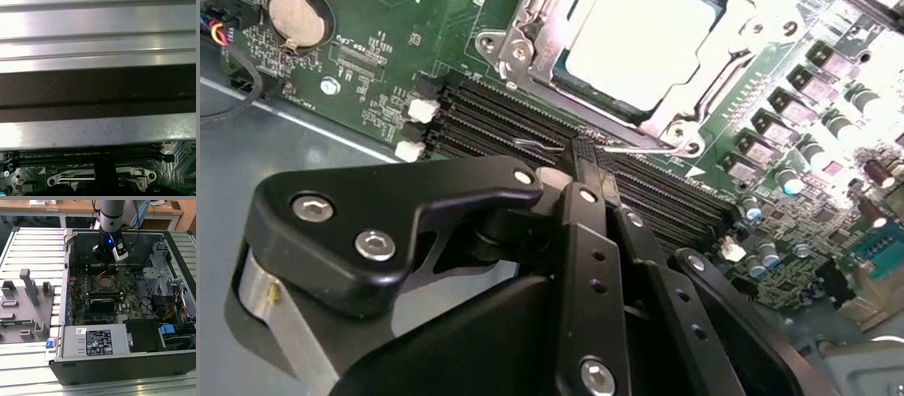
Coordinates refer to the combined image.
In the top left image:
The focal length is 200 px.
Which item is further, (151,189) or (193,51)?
(193,51)

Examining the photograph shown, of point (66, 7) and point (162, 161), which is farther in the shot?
point (66, 7)

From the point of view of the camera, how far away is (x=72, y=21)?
22.8cm

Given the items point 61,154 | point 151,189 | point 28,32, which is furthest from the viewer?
point 28,32

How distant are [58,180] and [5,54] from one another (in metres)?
0.147

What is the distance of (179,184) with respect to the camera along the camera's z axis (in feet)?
0.642

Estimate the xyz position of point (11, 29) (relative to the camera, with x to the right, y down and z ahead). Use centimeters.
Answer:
(-9.9, -7.8, 22.4)

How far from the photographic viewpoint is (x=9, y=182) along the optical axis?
0.622 ft

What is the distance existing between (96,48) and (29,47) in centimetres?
7.5

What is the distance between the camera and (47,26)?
22.6 centimetres

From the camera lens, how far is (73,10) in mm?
229

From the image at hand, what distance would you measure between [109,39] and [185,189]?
0.567ft

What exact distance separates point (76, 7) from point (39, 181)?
19.0 cm

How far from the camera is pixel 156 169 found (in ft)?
0.642

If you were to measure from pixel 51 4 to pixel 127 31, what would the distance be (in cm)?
9.4

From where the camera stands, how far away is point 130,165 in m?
0.193

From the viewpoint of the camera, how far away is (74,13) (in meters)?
0.228

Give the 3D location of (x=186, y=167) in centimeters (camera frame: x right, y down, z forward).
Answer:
(8.5, 6.7, 19.7)

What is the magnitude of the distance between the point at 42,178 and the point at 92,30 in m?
0.163

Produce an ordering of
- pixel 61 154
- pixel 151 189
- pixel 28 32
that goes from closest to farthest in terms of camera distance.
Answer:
1. pixel 151 189
2. pixel 61 154
3. pixel 28 32

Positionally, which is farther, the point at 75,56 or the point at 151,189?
the point at 75,56

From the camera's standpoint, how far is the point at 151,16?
0.233m

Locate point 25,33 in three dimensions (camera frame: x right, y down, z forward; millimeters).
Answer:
(-83, -74, 224)
